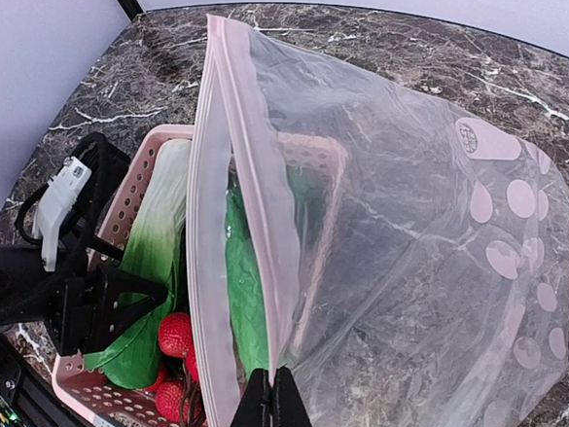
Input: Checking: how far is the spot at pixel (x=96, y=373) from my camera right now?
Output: About 11 in.
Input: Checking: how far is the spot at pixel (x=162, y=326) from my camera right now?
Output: About 10 in.
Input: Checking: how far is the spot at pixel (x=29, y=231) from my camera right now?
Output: About 17 in.
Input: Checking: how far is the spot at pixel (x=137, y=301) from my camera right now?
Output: About 9 in.
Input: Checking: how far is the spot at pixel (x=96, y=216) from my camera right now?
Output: About 8 in.
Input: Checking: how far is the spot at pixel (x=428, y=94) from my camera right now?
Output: About 15 in.
